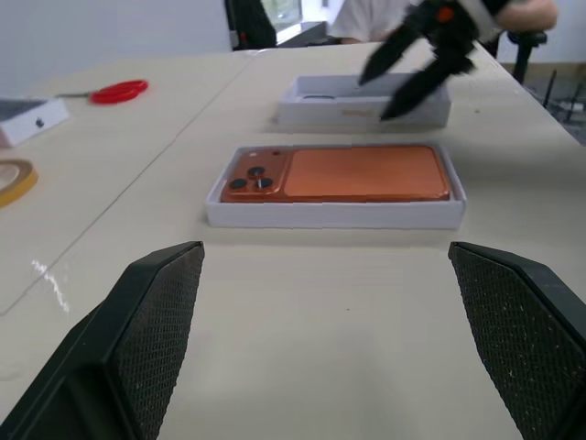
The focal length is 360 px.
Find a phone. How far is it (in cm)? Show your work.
Position in the image: (381, 173)
Edges: (231, 173), (445, 173)
Size in the image = 445 - 231 = 214 px
True size ≈ 15.8 cm
Depth = focal length × true size / size in the image = 360 × 15.8 / 214 = 26.6 cm
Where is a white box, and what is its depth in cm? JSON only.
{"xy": [442, 214], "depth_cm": 23.3}
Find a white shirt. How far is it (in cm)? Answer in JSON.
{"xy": [363, 20], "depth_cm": 109.2}
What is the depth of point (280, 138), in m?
0.376
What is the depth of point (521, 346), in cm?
7.1
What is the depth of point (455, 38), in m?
0.278
